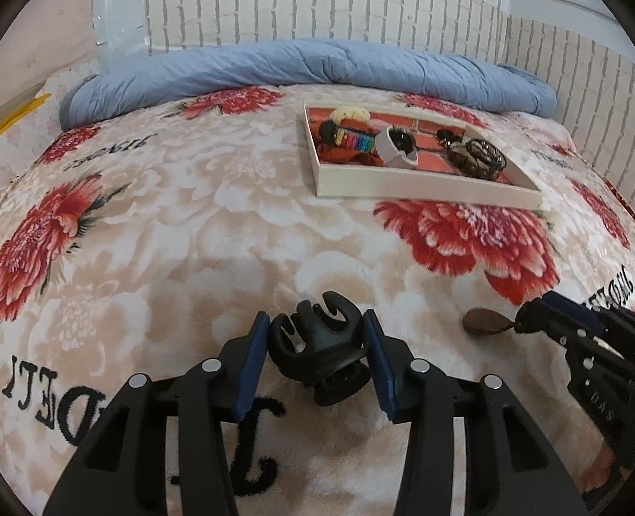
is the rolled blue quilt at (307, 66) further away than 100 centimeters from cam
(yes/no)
No
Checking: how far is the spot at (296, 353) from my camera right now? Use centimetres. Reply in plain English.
It's 10.5 centimeters away.
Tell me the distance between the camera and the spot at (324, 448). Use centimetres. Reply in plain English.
That's 10.3 centimeters.
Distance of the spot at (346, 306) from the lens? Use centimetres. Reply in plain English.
Approximately 11.8 centimeters.
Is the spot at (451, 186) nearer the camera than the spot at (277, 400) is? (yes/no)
No
